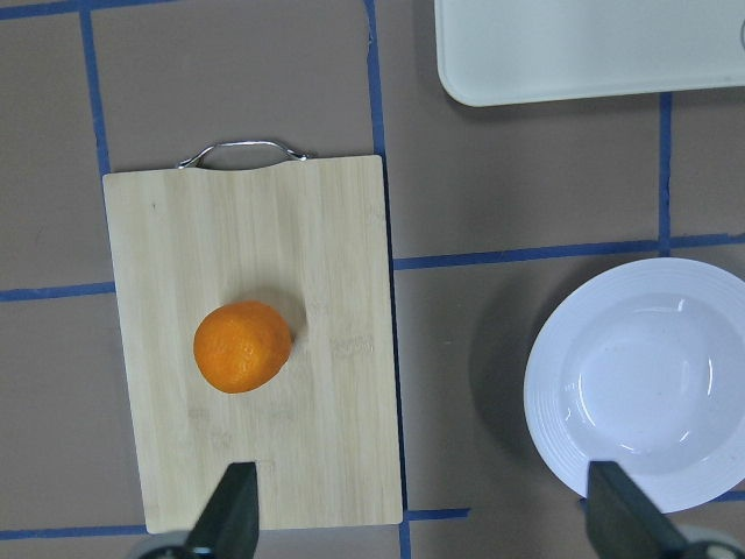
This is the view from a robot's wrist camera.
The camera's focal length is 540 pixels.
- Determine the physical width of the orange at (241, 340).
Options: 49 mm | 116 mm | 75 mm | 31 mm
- 75 mm
